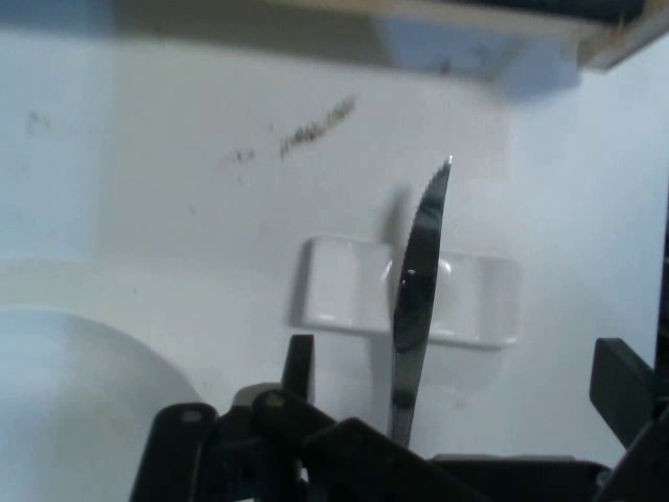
Q1. how far away is the white plate seen at (73, 397) from the camera in this shot
Answer in mm. Return JSON.
A1. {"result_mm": 268}

Q2. Please verify whether the lens is less than 140 millimetres from point (436, 166). Return JSON.
A2. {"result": false}

Q3. Which would the camera see as farther away: point (92, 333) or point (370, 441)? Return JSON.
A3. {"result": "point (92, 333)"}

Q4. Of point (47, 342) and point (505, 369), which lies nearer to the camera? Return JSON.
A4. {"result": "point (47, 342)"}

Q5. What's the camera's distance to the knife seen at (417, 283)? Answer in mm. Return JSON.
A5. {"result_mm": 274}

Q6. How far away from the viewer does the counter seen at (304, 130) sit? Answer in mm. Return JSON.
A6. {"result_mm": 296}

